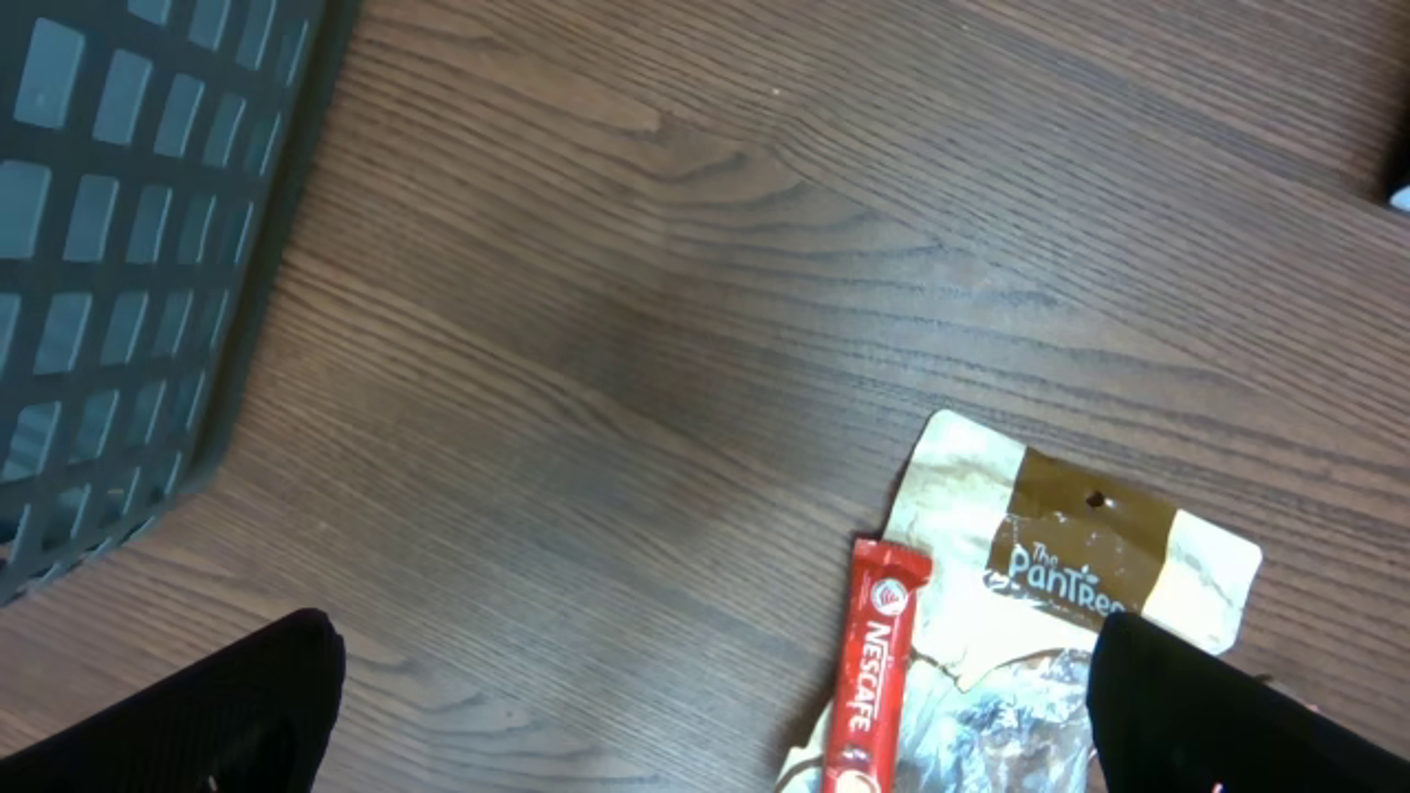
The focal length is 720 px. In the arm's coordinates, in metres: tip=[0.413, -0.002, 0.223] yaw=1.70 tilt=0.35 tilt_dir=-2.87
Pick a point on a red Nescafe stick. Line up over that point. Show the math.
Red Nescafe stick: at (888, 565)
Going straight down, the gripper lands at: (733, 419)
Gap right in the image ≈ 0.069 m
Gap up in the image ≈ -0.060 m
Image right, in the arm's axes = (cos(yaw), sin(yaw)) = (cos(1.70), sin(1.70)) = (-0.129, 0.992)
Image up, in the arm's axes = (-sin(yaw), cos(yaw)) = (-0.992, -0.129)
Move = gap right × image right + gap up × image up = 0.069 × (-0.129, 0.992) + (-0.060) × (-0.992, -0.129) = (0.051, 0.076) m
New position = tip + move = (0.413, -0.002) + (0.051, 0.076) = (0.464, 0.074) m
Distance to move = √(0.051² + 0.076²) = 0.092 m
Lined up to begin with (within 0.02 m)? 0.092 ≥ 0.02, so no
